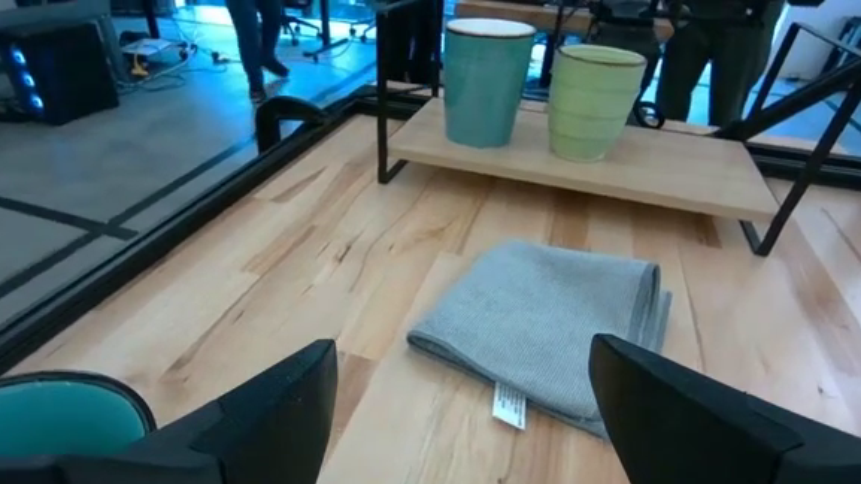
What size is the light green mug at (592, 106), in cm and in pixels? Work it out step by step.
Actual size ≈ 11.5 cm
Endpoints: (584, 160), (602, 47)
Apparent size = √((602 − 584)² + (160 − 47)²) = 114 px
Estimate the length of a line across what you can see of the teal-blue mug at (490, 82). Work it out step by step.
Actual size ≈ 8.1 cm
Endpoints: (445, 80), (522, 85)
Apparent size = √((522 − 445)² + (85 − 80)²) = 77 px
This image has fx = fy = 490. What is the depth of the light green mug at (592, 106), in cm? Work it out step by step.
Depth = focal length × actual size ÷ apparent size = 490 × 11.5 ÷ 114 = 49.4 cm
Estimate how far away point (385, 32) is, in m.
0.476
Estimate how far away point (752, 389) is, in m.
0.333
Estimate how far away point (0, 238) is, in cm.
189.9
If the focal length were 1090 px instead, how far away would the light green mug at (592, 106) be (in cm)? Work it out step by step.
Depth = focal length × actual size ÷ apparent size = 1090 × 11.5 ÷ 114 = 110.0 cm
